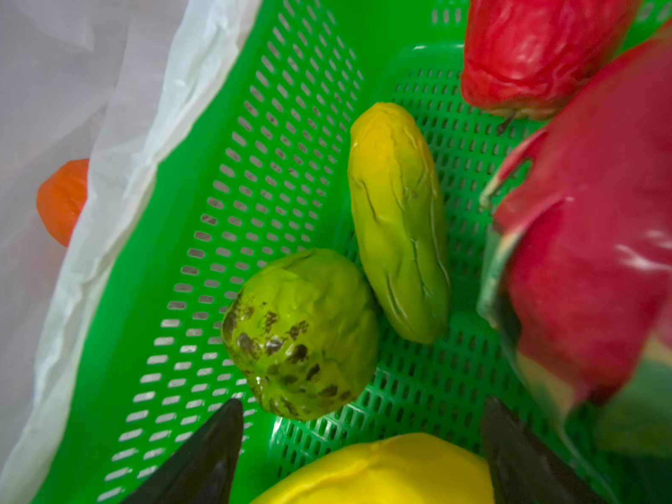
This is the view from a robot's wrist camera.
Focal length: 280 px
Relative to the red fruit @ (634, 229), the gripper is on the left.
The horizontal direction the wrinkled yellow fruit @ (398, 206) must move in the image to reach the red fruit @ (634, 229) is right.
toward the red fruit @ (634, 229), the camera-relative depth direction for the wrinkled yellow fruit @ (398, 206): closer
